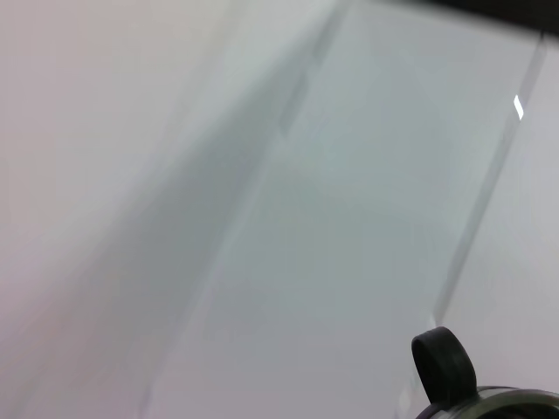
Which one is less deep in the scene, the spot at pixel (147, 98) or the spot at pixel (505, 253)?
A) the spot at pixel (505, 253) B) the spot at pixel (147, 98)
B) the spot at pixel (147, 98)
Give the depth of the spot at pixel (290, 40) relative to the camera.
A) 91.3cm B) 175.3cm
A) 91.3cm
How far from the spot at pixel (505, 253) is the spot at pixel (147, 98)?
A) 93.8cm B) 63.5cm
B) 63.5cm
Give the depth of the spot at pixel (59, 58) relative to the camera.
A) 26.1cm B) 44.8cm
B) 44.8cm
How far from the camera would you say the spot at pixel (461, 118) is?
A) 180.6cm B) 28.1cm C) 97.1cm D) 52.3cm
C) 97.1cm
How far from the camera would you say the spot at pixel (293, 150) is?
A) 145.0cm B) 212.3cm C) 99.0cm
C) 99.0cm
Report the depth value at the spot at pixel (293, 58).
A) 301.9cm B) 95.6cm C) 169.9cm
B) 95.6cm
